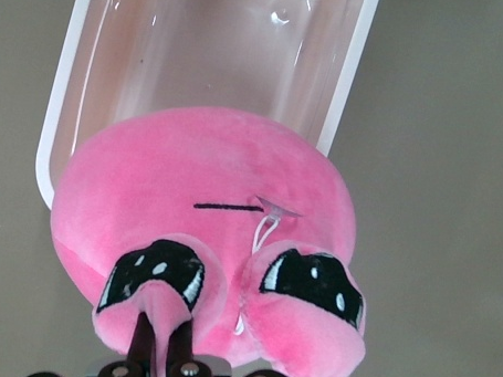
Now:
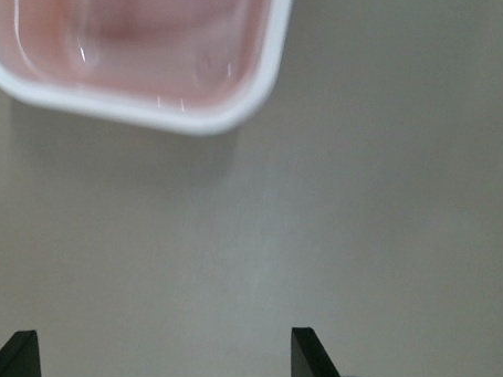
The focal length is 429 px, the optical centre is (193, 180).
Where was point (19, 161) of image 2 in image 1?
[46, 250]
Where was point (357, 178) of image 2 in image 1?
hidden
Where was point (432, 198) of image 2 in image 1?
[415, 325]
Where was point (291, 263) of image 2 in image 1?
hidden
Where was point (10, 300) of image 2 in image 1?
[18, 374]
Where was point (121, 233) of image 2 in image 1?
hidden
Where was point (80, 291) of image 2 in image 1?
[86, 373]
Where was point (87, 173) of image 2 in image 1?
hidden
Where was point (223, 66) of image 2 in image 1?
hidden
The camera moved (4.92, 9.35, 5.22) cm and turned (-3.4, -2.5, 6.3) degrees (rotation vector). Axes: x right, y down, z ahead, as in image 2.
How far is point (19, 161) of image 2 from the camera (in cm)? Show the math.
Same point in image 1: (46, 250)
Lens distortion: small
Corrected for the turn = (46, 250) rotated by (3.4, 2.5, -6.3) degrees = (75, 238)
Shift in y = 238 - 161 = 77 px
Pixels from centre = 238 - 180 = 58 px
Depth = (focal length * move down - pixels from centre * move ahead) / shift = (429 * 9.35 - 58 * 5.22) / 77 = (4011.15 - 302.76) / 77 = 3708.39 / 77 = 48.2 cm
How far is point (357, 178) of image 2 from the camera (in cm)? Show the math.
Same point in image 1: hidden, so can't triangulate
Estimated depth ~ 45.6 cm
